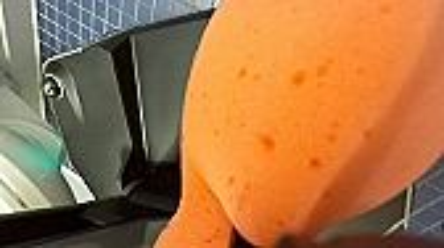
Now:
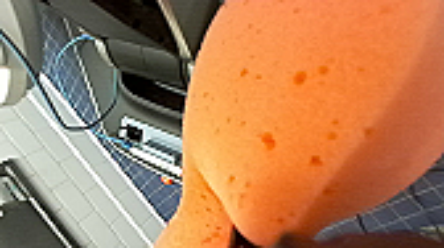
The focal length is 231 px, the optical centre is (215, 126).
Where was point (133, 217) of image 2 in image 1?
out of view
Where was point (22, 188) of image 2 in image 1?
out of view
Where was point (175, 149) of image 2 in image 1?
out of view
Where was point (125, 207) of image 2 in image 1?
out of view
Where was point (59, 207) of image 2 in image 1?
out of view
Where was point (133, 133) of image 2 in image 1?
out of view
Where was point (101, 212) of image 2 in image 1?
out of view
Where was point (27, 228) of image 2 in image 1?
out of view
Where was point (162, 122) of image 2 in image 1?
out of view
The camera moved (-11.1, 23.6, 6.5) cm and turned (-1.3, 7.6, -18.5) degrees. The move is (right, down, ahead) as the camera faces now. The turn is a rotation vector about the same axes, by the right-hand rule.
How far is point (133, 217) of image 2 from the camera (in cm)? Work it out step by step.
Same point in image 1: out of view, so can't triangulate
Depth by eye: about 99.4 cm
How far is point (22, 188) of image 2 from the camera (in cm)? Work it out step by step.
Same point in image 1: out of view, so can't triangulate
Depth by eye: about 83.3 cm
